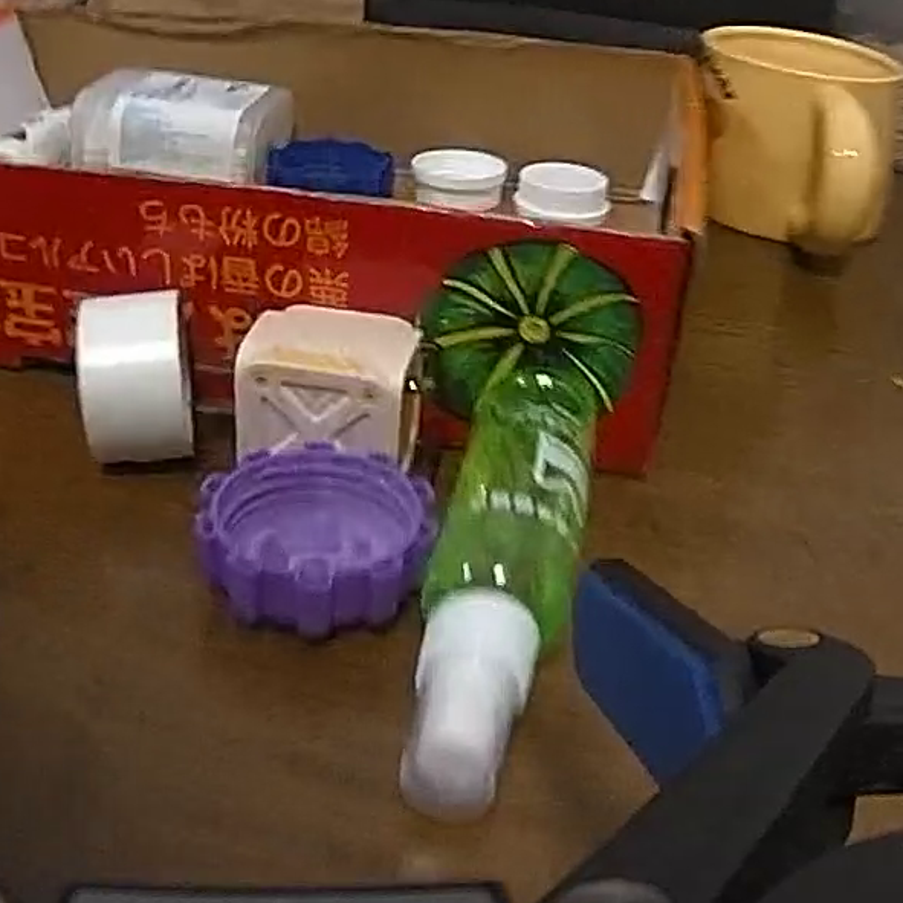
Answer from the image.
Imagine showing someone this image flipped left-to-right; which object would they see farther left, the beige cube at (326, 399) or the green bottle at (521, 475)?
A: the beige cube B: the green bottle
B

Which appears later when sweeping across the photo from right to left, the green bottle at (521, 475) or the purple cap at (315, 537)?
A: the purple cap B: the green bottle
A

